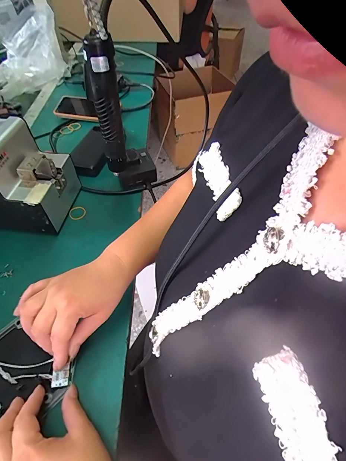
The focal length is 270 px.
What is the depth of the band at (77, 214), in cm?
49.1
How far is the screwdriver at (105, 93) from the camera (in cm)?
40.8
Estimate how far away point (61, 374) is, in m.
0.309
